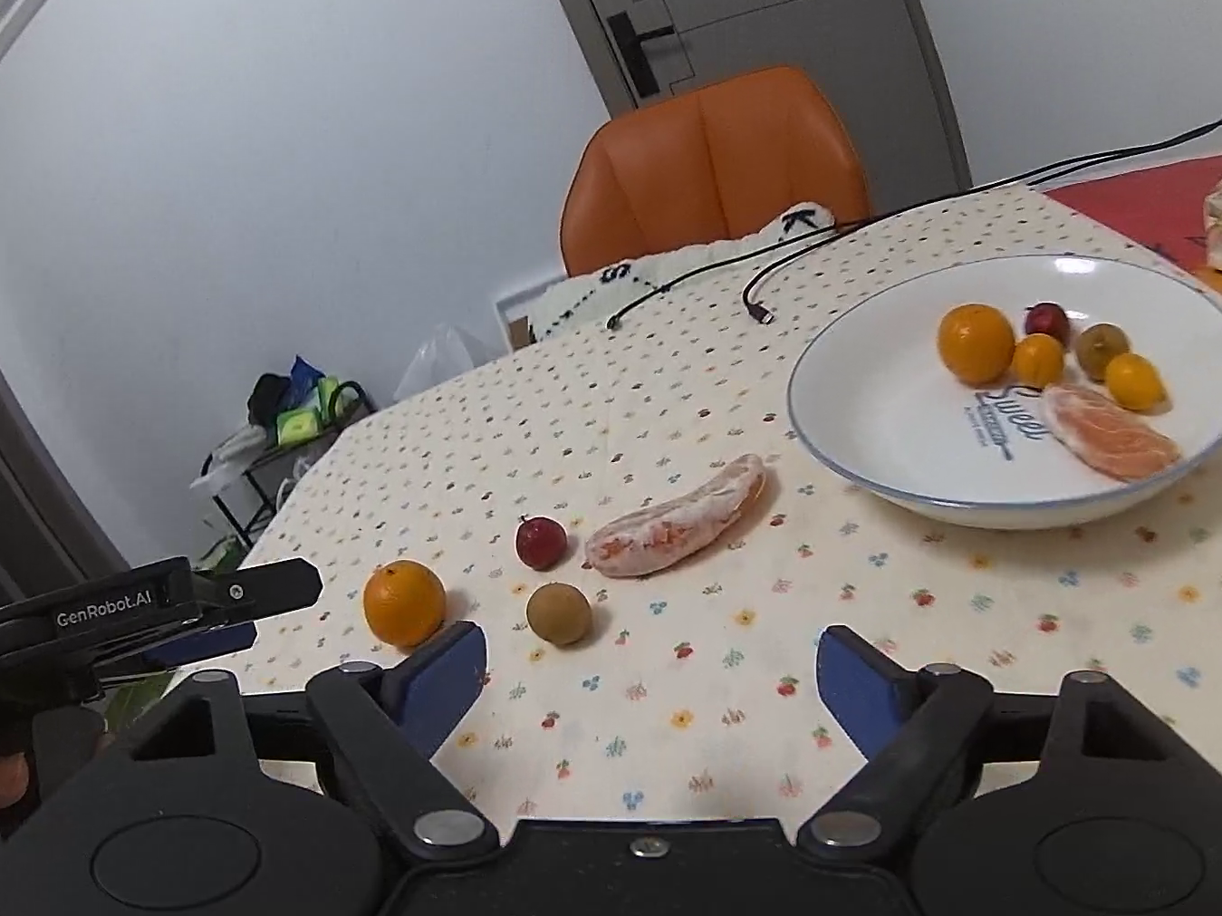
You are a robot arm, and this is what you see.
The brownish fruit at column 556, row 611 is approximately 3 cm in width.
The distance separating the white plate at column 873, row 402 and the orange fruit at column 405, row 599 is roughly 24 cm.
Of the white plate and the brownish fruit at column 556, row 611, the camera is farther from the white plate.
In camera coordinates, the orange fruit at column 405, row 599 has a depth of 30 cm.
